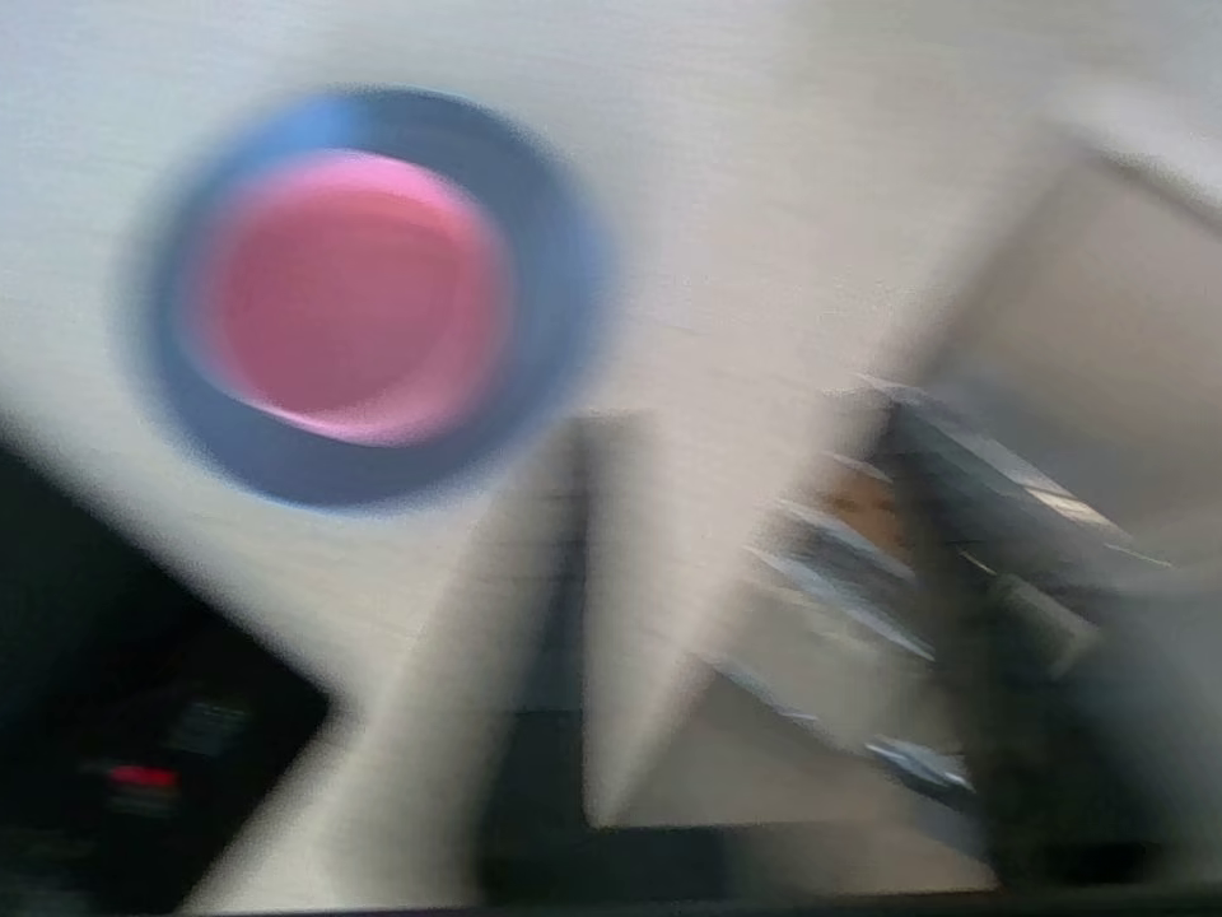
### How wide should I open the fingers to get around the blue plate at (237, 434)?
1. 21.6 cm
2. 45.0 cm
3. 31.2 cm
1. 21.6 cm

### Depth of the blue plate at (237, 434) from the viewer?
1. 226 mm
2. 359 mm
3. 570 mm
2. 359 mm

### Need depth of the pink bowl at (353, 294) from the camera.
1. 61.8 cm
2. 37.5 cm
2. 37.5 cm

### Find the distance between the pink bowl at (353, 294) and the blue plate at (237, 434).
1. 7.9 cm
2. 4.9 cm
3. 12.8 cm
1. 7.9 cm

